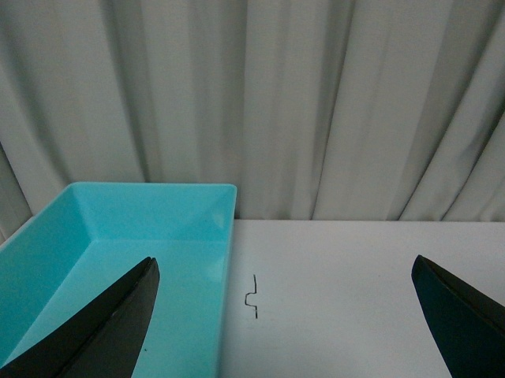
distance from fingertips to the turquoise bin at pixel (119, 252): 16.9 inches
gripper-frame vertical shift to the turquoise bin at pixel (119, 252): down 9.6 inches
